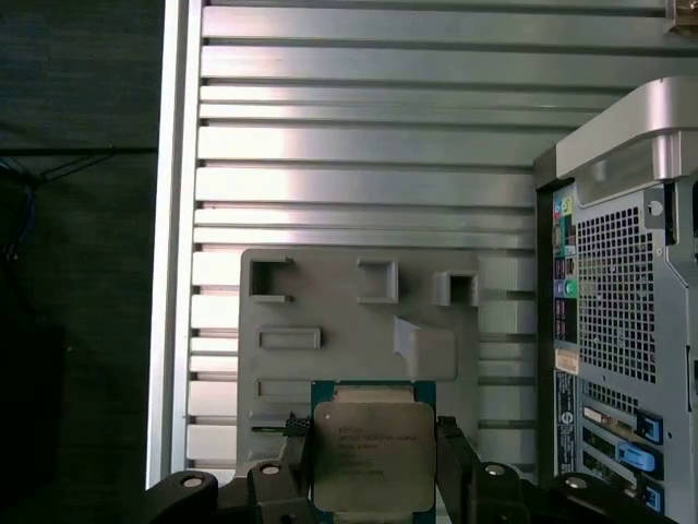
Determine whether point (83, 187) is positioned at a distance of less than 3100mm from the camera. Yes
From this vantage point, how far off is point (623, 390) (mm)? 287
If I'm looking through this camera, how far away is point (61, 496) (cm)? 119
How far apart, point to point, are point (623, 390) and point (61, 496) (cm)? 144
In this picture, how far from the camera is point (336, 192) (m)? 0.41
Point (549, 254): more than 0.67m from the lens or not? No
